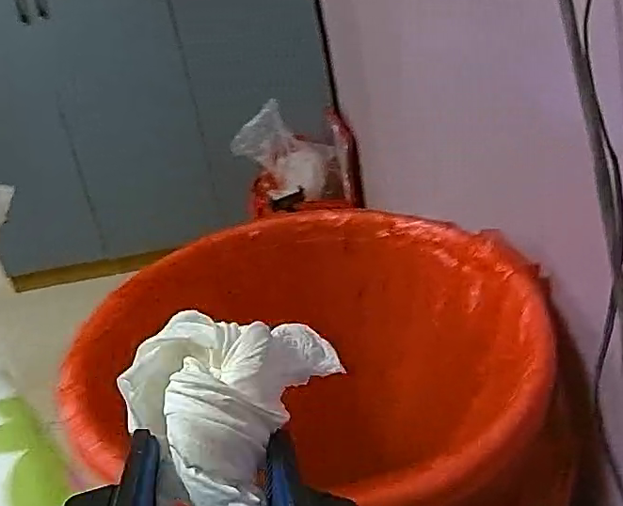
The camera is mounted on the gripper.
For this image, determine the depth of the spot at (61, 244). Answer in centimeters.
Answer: 180.7
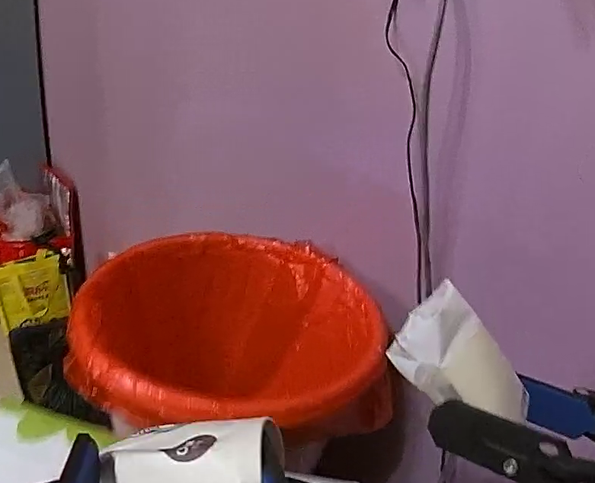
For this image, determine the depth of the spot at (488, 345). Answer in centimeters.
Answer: 16.8
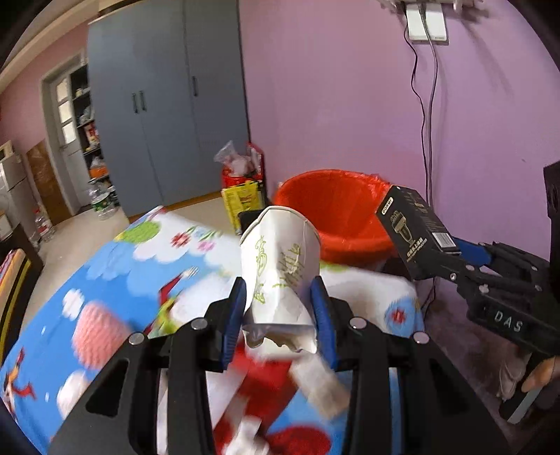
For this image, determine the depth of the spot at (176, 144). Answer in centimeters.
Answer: 142.3
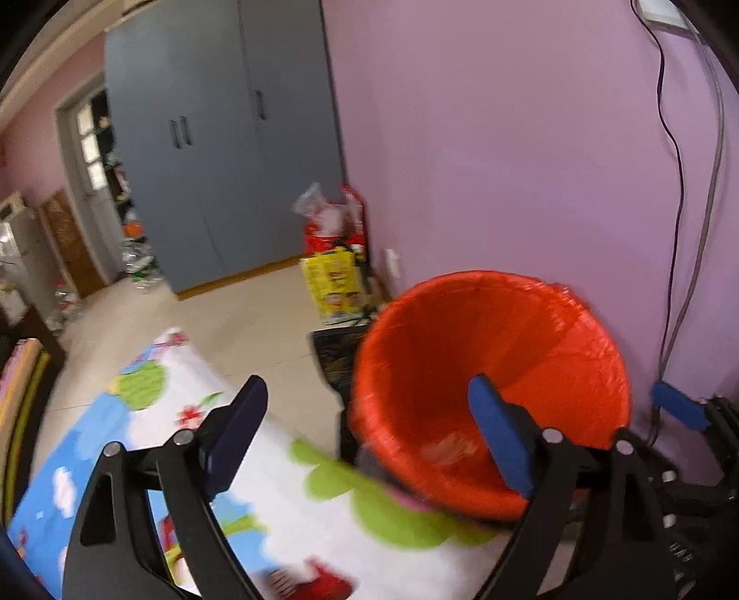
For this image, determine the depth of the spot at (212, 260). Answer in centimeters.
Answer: 147.8
